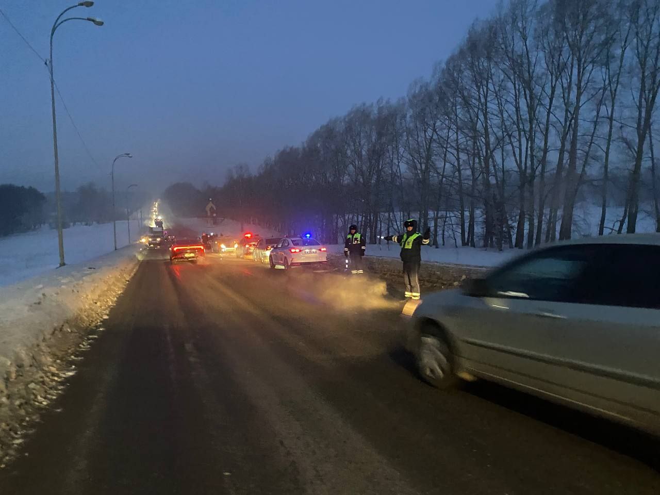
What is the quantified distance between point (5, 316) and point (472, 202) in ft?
116

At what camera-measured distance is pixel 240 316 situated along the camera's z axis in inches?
460

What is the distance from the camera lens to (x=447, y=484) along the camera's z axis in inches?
149

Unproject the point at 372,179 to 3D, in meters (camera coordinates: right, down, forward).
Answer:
(4.46, -7.17, 54.19)

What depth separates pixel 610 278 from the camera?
166 inches

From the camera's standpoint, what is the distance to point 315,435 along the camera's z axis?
15.7ft

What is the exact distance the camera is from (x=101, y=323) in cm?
1132

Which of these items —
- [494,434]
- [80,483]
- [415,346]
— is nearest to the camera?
[80,483]

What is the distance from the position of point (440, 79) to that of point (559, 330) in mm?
38067

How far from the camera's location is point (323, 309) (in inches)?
486

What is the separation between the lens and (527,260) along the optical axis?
5.14m

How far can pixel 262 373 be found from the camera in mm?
6953

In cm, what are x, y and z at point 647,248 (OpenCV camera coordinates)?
(249, 1, 405)

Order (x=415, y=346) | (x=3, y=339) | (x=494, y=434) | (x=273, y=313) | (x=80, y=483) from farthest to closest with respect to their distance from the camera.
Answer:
(x=273, y=313) > (x=3, y=339) > (x=415, y=346) > (x=494, y=434) > (x=80, y=483)

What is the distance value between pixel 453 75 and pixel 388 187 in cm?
1526

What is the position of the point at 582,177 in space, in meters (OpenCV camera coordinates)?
(15.42, -4.26, 31.48)

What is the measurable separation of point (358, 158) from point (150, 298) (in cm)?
4228

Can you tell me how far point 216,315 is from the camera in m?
12.0

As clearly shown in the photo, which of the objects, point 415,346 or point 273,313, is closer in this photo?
point 415,346

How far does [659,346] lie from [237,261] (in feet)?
109

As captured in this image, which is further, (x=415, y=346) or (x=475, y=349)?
(x=415, y=346)

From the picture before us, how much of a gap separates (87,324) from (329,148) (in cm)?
5383

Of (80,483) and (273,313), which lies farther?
(273,313)
